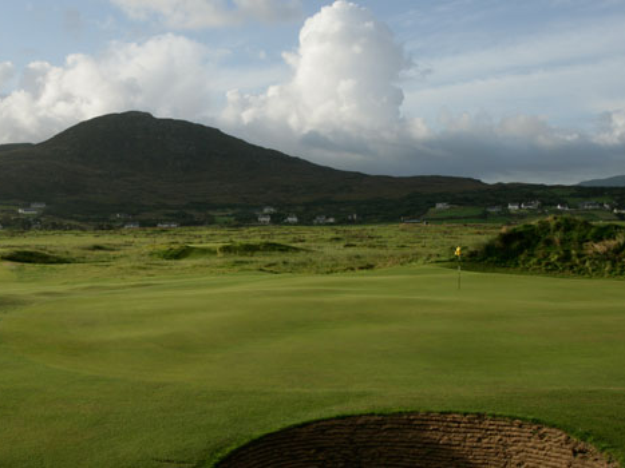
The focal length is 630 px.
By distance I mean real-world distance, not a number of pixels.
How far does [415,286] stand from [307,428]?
16755mm

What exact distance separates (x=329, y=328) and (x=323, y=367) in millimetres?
3770

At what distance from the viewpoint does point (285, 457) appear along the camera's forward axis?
7.71 metres

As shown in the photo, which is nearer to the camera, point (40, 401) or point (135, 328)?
point (40, 401)

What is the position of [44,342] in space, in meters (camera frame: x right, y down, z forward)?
(-5.59, 2.30, 12.50)

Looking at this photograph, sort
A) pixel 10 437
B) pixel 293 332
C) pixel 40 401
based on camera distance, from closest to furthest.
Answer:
pixel 10 437 → pixel 40 401 → pixel 293 332

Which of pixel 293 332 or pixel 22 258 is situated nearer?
pixel 293 332

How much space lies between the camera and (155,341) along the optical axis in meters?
12.8

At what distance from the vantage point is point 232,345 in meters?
12.7

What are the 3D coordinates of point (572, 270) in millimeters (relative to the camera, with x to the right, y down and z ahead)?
(11567, 1679, 30872)

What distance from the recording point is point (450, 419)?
28.0 ft

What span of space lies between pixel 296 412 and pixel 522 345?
20.1 ft

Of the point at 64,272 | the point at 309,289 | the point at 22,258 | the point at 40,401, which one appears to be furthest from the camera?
the point at 22,258

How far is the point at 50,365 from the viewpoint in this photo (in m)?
10.4

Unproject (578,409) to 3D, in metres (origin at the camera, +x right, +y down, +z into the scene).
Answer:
(3.36, 2.27, 8.76)

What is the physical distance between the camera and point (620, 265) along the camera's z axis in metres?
30.0

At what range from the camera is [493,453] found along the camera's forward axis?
8346 mm

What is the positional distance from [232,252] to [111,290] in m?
32.0

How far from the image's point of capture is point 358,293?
831 inches

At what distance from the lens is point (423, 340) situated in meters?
13.2

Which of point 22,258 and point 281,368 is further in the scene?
point 22,258

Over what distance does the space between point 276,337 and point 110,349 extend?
356 centimetres

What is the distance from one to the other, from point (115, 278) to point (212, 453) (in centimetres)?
2835
